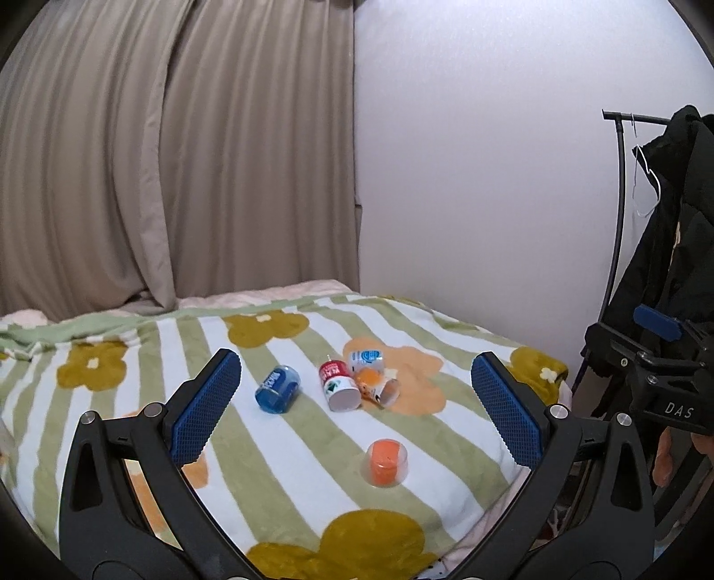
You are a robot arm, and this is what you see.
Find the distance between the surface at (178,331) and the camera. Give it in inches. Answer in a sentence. The surface at (178,331) has a depth from the camera of 26.2 inches.
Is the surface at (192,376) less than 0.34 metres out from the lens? No
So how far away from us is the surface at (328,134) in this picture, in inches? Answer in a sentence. The range from the camera to the surface at (328,134) is 48.1 inches.
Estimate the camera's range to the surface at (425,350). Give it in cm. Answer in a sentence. The surface at (425,350) appears at a camera distance of 65.1 centimetres.
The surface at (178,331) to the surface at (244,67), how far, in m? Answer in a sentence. The segment joining the surface at (178,331) and the surface at (244,67) has a length of 1.157 metres.
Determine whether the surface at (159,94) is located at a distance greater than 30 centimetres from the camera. Yes
